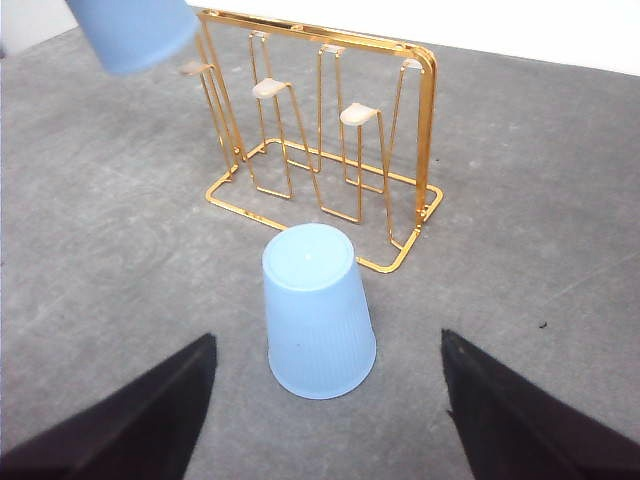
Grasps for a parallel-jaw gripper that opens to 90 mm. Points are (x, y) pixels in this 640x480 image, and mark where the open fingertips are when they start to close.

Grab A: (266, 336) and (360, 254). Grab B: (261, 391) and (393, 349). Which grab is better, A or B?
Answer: A

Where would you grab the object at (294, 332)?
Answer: [[250, 308], [376, 285]]

